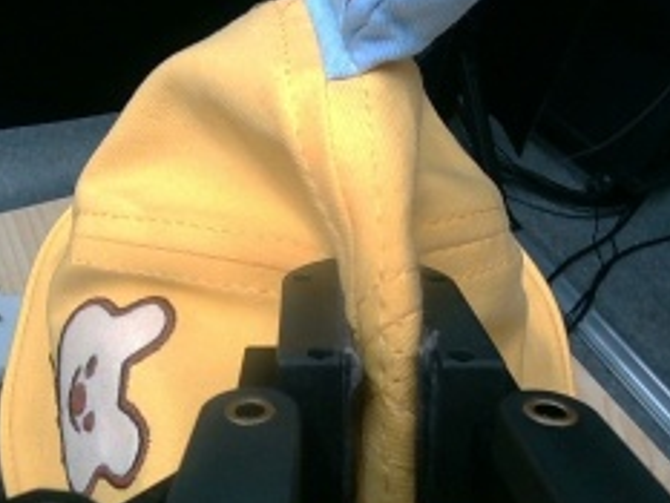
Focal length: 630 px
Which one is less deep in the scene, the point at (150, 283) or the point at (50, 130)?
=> the point at (150, 283)
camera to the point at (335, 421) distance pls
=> approx. 0.08 metres
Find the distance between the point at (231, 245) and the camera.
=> approx. 0.13 metres
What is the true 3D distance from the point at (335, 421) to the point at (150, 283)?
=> approx. 0.08 metres
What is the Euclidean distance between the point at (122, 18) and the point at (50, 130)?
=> approx. 0.34 metres
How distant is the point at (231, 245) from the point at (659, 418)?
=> approx. 1.34 metres
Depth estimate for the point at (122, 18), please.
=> approx. 1.34 metres
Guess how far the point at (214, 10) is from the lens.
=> approx. 1.42 metres
